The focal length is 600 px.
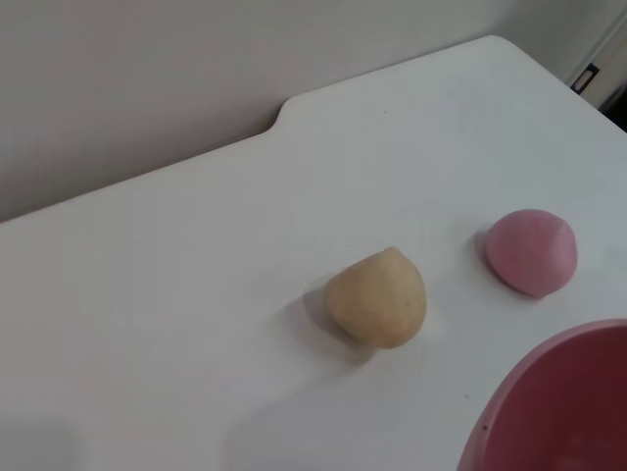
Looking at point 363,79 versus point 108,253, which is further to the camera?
point 363,79

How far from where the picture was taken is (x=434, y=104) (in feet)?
1.856

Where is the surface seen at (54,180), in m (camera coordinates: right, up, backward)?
(-0.150, 0.034, -0.357)

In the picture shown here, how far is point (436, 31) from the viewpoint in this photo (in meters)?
0.609

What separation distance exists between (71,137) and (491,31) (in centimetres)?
56.1

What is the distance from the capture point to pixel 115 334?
0.986 ft

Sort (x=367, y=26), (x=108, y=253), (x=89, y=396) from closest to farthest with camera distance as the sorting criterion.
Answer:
(x=89, y=396) < (x=108, y=253) < (x=367, y=26)

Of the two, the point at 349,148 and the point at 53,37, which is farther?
the point at 349,148

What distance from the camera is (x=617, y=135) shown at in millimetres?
667

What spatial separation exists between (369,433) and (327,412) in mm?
25

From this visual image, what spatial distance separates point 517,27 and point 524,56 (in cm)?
9.3

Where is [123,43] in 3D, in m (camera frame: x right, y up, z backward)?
(-0.097, 0.103, -0.320)

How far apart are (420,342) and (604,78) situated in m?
1.991

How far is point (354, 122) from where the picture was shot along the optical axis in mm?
499

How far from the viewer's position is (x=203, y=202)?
0.380m

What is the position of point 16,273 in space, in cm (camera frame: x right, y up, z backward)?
(-14.6, -1.8, -30.3)

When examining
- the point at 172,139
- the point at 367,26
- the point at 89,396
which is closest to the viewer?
the point at 89,396

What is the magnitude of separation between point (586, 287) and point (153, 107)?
0.346m

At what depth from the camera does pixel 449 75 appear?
2.023 feet

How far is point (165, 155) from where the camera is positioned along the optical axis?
418 millimetres

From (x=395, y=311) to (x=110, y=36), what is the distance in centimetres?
20.5

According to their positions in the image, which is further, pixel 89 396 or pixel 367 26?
pixel 367 26

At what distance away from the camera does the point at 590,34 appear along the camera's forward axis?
1138 millimetres
